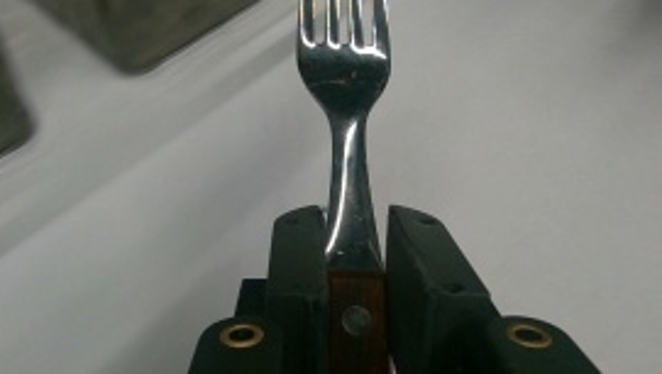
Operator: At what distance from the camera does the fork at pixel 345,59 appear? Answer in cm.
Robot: Approximately 11.9 cm
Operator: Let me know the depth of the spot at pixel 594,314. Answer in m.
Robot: Approximately 0.171 m
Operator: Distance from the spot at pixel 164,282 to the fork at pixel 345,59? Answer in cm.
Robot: Approximately 8.6 cm
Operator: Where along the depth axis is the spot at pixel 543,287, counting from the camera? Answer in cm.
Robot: Approximately 17.4 cm
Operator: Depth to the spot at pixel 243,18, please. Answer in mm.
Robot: Approximately 227 mm
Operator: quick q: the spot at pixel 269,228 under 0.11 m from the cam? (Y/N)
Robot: N
